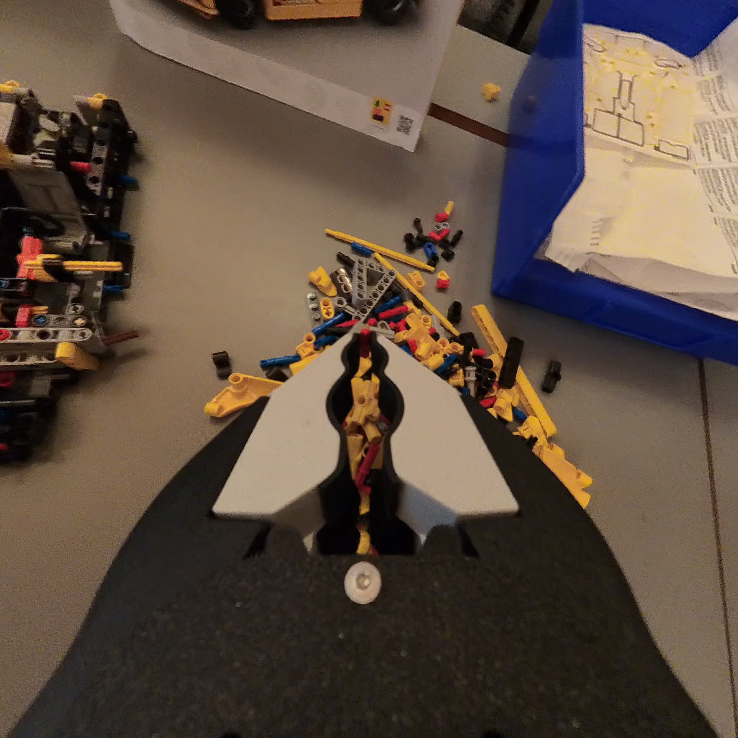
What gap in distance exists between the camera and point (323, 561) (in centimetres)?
5.2

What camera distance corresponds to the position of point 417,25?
0.711 feet

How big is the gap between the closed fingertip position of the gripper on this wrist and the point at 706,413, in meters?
0.281

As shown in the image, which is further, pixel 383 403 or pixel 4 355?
pixel 4 355

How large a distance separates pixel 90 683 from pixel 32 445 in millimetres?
175

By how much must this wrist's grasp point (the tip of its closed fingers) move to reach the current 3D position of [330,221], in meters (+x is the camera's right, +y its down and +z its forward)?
(-0.029, -0.100, 0.088)

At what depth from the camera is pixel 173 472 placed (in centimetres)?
16.7

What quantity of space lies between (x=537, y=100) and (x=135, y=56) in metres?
0.333

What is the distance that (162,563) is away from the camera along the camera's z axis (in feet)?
0.183

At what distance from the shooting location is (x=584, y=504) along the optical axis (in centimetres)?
18.6

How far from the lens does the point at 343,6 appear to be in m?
0.217

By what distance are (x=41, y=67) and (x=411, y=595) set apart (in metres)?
0.422

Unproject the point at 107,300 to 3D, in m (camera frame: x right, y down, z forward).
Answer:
(-0.162, -0.042, 0.191)

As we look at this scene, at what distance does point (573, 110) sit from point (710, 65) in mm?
247

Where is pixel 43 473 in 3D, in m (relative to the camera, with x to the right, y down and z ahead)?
(-0.164, 0.053, 0.156)

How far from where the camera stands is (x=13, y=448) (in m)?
0.149

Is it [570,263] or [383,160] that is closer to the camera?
[570,263]

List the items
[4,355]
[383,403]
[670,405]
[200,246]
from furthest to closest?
1. [670,405]
2. [200,246]
3. [4,355]
4. [383,403]

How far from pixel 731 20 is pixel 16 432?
58.6 centimetres

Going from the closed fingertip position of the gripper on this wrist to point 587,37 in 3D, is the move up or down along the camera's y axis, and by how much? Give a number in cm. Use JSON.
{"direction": "up", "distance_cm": 26.8}

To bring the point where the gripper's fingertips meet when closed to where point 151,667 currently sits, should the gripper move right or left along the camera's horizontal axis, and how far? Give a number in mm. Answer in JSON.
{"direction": "left", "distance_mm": 28}

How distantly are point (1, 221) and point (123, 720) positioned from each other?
0.230 m

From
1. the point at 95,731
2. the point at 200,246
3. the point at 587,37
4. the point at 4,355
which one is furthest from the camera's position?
the point at 587,37

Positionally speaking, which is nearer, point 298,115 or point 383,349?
point 383,349

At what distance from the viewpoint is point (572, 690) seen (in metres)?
0.039

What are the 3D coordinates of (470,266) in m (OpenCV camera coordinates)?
(0.082, -0.083, 0.249)

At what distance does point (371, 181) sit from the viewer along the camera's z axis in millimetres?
261
